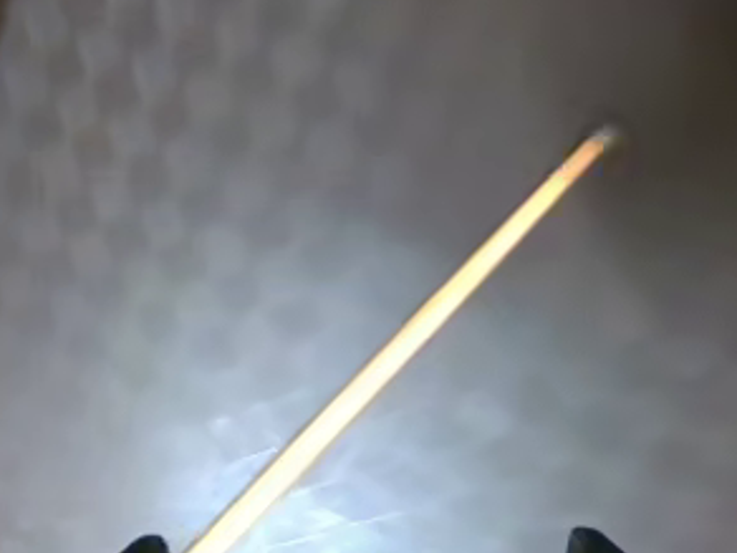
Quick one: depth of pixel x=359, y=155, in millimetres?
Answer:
approximately 202 mm
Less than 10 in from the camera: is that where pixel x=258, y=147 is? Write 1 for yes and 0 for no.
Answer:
1
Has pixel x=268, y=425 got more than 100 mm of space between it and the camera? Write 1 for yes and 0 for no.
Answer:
1
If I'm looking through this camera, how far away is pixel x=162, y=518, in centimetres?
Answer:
approximately 22.6 cm
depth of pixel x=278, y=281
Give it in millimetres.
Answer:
approximately 211 mm
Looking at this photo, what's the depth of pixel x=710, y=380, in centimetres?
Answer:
approximately 18.9 cm
